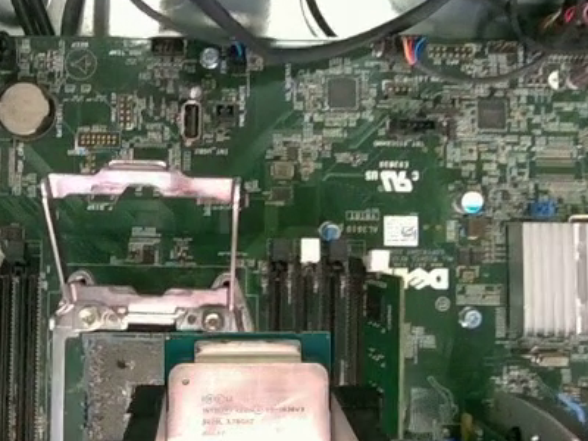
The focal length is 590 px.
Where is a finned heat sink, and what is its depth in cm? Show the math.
Location: (574, 280)
Edges: (575, 222), (577, 335)
Span in pixels = √((577 − 575)² + (335 − 222)²) = 113 px
Physical span ≈ 4.1 cm
Distance = focal length × physical span ÷ span in pixels = 590 × 4.1 ÷ 113 = 21.4 cm
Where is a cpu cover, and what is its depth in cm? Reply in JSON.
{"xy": [141, 181], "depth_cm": 22.3}
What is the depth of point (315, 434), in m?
0.15
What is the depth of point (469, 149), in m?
0.23
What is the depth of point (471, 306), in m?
0.22
